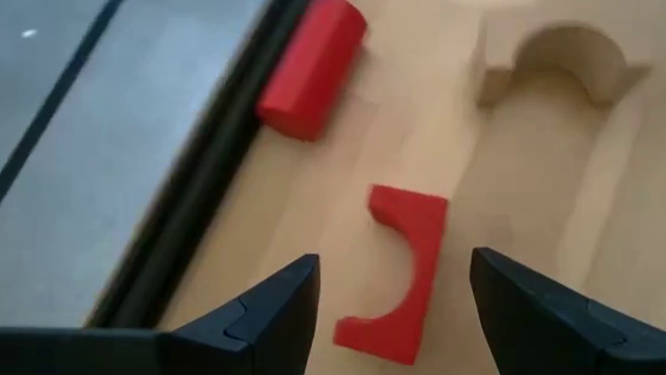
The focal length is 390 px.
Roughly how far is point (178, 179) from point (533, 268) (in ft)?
0.52

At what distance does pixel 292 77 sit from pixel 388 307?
0.11 metres

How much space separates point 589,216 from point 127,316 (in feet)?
0.66

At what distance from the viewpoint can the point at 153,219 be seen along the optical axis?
176 millimetres

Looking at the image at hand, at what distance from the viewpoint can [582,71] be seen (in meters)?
0.17

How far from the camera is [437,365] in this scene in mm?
152

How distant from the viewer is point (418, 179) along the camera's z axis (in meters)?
0.17

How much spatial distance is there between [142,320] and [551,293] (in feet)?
0.55

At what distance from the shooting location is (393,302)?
162 mm

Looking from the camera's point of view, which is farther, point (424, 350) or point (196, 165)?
point (196, 165)

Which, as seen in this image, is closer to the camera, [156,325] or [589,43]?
[589,43]

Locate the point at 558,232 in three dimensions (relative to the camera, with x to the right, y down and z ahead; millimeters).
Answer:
(94, 19, 156)

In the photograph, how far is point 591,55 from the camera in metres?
0.16

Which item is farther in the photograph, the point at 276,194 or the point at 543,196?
the point at 276,194

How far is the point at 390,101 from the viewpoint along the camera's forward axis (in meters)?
0.19

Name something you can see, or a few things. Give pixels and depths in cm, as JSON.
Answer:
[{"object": "bare-wood arch", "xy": [553, 63], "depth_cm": 17.3}, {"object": "red arch block", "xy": [426, 267], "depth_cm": 13.5}, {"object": "red cylinder", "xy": [310, 65], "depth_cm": 17.1}]

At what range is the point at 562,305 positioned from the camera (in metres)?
0.07

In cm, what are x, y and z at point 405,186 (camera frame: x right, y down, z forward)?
(3.3, 0.0, 17.5)
